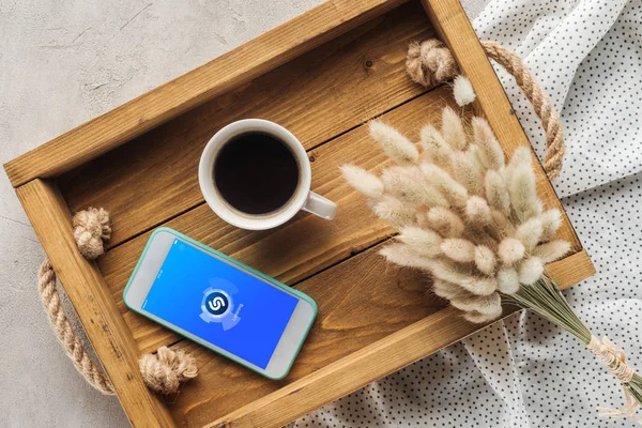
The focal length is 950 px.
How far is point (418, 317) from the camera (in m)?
0.746
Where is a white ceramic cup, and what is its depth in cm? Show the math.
Location: (283, 211)
Edges: (203, 151), (334, 215)
Apparent size = √((334 − 203)² + (215 − 151)²) = 146 px
True size ≈ 11.0 cm
Distance from the camera = focal length × true size ÷ apparent size = 950 × 11.0 ÷ 146 = 71.6 cm
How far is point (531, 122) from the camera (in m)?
0.811
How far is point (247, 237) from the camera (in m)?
0.760
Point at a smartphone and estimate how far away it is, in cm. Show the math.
Location: (219, 304)
Edges: (138, 263), (301, 342)
Apparent size = √((301 − 138)² + (342 − 263)²) = 181 px
True size ≈ 14.3 cm
Distance from the camera = focal length × true size ÷ apparent size = 950 × 14.3 ÷ 181 = 75.1 cm
